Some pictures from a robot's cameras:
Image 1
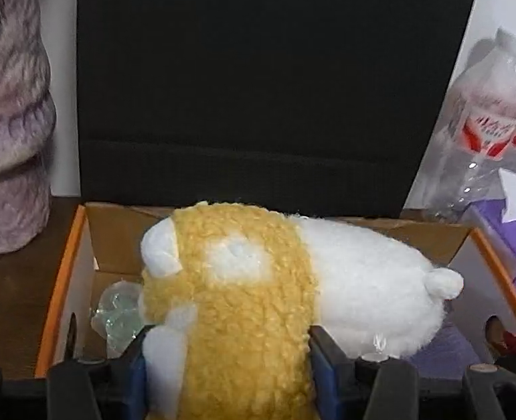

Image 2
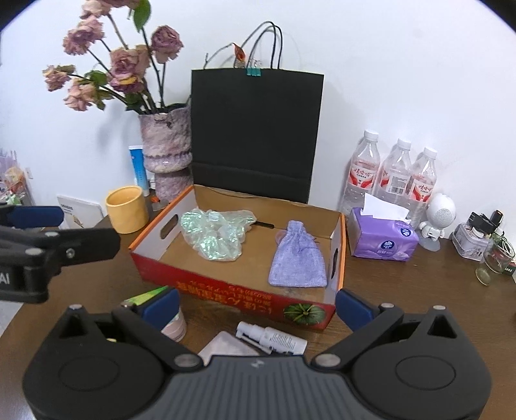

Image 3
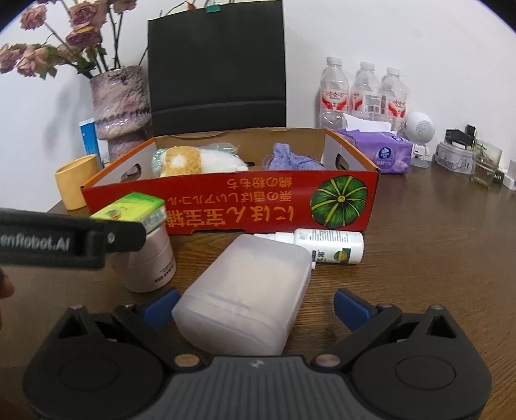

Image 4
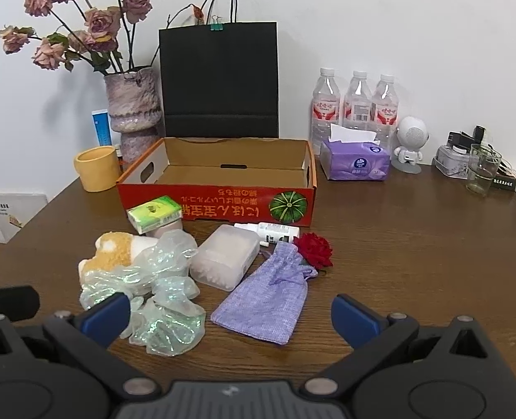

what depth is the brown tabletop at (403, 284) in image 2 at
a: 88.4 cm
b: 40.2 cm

b

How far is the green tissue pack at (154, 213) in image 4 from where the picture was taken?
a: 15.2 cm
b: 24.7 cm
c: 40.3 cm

c

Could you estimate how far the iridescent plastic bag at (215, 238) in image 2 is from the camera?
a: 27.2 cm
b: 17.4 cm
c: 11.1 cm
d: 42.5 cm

d

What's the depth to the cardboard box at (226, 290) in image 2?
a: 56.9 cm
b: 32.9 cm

b

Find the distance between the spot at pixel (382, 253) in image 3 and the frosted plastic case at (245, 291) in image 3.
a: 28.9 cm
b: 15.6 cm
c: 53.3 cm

b

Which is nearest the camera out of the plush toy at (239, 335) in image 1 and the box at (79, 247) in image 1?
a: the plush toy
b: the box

a

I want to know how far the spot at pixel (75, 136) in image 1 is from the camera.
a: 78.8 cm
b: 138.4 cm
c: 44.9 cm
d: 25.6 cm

c

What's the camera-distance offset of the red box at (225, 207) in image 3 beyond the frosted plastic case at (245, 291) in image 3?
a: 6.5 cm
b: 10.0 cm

b

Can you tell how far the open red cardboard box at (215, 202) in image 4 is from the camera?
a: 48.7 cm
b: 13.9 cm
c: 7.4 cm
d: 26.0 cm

a

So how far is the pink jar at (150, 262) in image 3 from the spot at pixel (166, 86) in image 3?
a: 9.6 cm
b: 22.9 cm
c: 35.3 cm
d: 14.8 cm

c

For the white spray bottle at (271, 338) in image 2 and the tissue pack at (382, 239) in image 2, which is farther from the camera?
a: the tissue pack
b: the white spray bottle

a

